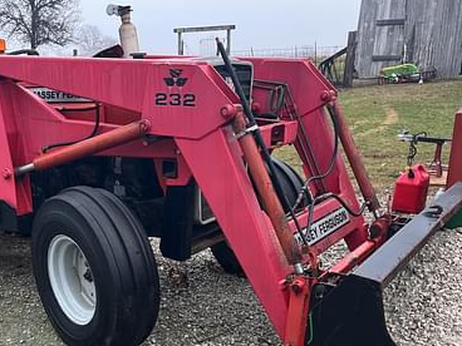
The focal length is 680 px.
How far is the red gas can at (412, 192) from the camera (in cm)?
424.6
